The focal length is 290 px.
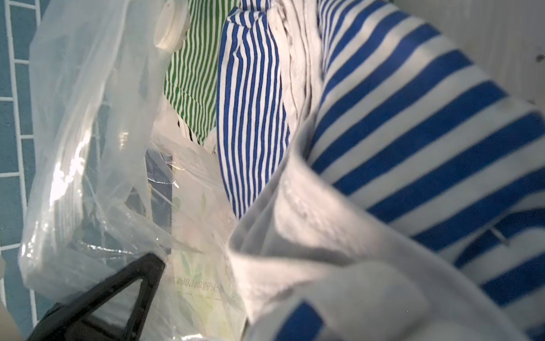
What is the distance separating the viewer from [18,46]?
0.499 meters

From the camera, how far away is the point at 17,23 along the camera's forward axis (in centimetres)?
49.3

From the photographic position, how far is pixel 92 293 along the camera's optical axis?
0.193 metres

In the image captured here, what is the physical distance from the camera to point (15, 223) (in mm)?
538

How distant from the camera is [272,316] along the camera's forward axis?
74mm

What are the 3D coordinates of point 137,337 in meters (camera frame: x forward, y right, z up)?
(0.210, -0.094, -0.107)

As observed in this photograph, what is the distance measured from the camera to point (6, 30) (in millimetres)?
486

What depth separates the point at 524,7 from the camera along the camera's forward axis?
0.462ft

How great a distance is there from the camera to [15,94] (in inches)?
19.96

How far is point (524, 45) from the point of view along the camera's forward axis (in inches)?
5.64

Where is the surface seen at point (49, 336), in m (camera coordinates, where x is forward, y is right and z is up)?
(0.186, -0.138, -0.094)
